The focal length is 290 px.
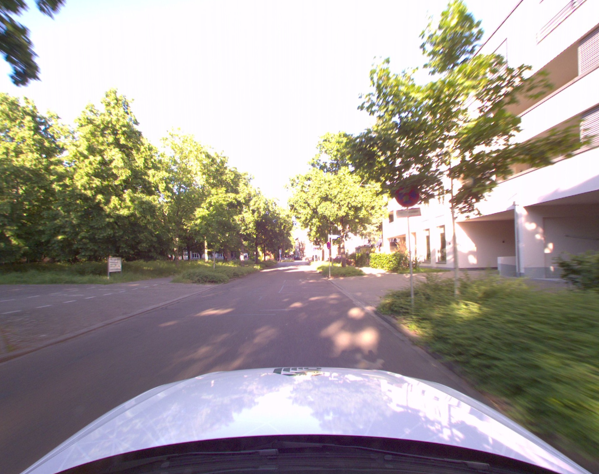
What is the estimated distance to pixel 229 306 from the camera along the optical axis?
9.55 metres

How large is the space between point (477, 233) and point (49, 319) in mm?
24208

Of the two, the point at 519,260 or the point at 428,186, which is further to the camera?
the point at 519,260

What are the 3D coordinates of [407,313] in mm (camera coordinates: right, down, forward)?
(2435, 1723, 6624)

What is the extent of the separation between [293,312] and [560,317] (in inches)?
223

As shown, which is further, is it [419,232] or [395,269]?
[419,232]

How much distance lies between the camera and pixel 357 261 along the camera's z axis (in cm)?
3887

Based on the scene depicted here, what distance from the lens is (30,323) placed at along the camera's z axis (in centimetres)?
689

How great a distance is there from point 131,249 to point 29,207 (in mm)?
11058

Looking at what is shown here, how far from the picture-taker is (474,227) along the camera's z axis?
21.8 m

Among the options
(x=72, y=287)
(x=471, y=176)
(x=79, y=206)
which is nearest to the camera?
(x=471, y=176)

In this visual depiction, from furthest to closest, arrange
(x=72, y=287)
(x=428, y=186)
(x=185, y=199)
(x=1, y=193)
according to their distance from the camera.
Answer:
(x=185, y=199) → (x=1, y=193) → (x=72, y=287) → (x=428, y=186)

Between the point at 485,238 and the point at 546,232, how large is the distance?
6.43 metres

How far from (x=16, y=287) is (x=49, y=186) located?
422 inches

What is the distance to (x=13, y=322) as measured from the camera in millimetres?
6734

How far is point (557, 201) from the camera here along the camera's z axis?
567 inches

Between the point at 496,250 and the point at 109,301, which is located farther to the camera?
the point at 496,250

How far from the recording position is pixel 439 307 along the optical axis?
5.95m

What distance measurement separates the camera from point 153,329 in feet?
21.3

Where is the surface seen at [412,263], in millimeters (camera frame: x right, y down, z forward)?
(8528, 2012, 22407)

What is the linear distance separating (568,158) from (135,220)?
21.4 metres

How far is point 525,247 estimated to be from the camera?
15.2 metres

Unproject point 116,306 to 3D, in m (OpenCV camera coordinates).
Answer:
(-6.09, 2.30, 9.56)
